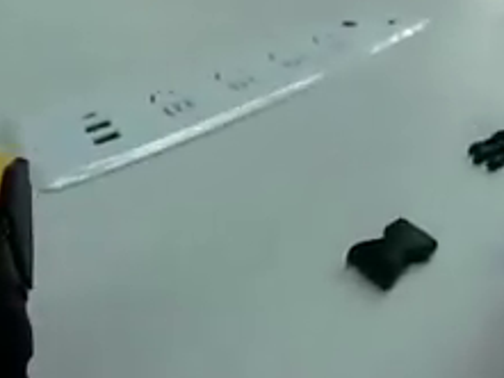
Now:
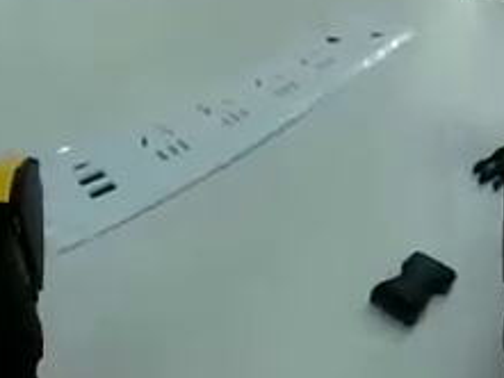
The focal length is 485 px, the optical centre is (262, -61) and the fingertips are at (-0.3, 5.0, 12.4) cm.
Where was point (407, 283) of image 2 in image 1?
[387, 247]
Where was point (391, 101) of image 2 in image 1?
[400, 81]
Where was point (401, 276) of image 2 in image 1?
[382, 240]
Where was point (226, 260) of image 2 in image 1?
[215, 210]
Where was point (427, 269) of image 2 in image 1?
[409, 236]
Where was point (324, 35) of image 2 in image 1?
[341, 19]
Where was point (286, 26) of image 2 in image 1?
[303, 11]
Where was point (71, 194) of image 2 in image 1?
[76, 142]
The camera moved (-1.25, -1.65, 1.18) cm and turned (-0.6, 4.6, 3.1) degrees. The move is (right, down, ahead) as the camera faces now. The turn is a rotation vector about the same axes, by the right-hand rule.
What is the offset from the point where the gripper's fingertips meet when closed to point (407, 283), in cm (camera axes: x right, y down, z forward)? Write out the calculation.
In image 1: (387, 247)
Lens distortion: too large to triangulate
Depth by eye ~ 13.0 cm
Right of the camera ~ 5.0 cm
Down from the camera ~ 11.9 cm
Offset = (right, down, depth) - fingertips = (5.0, 11.9, 13.0) - (-0.3, 5.0, 12.4) = (5.3, 6.9, 0.6) cm
Between the fingers? no
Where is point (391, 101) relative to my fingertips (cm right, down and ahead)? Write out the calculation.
In image 1: (400, 81)
Lens distortion: large, but it mostly cancels out here
Without the rotation = (400, 81) rotated by (0.6, -4.6, -3.1) degrees = (366, 66)
Parallax in y = 66 - 101 = -35 px
Pixels from centre = 66 - (-61) = 127 px
Depth = (focal length * move down - pixels from centre * move ahead) / parallax = (485 * (-1.65) - 127 * 1.18) / (-35) = (-800.25 - 149.86) / (-35) = -950.11 / (-35) = 27.1 cm
Right of the camera ~ 7.7 cm
Down from the camera ~ 9.7 cm
Offset = (right, down, depth) - fingertips = (7.7, 9.7, 27.1) - (-0.3, 5.0, 12.4) = (8.0, 4.7, 14.7) cm
Between the fingers? no
